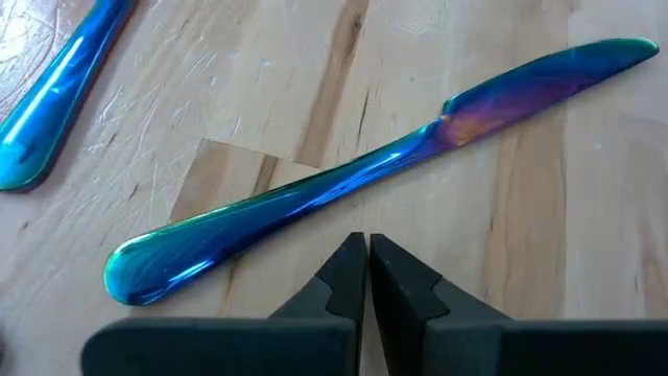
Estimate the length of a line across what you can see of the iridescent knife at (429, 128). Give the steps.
True span ≈ 20.6 cm
Opposite edges: (107, 288), (614, 38)
Span in pixels = √((614 − 107)² + (288 − 38)²) = 565 px
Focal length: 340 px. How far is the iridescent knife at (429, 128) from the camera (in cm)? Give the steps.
Distance from the camera = focal length × true span ÷ span in pixels = 340 × 20.6 ÷ 565 = 12.4 cm
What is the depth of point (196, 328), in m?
0.034
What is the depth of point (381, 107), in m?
0.132
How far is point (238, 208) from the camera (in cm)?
11.0
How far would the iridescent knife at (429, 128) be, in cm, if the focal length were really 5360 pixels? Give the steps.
Distance from the camera = focal length × true span ÷ span in pixels = 5360 × 20.6 ÷ 565 = 195.4 cm
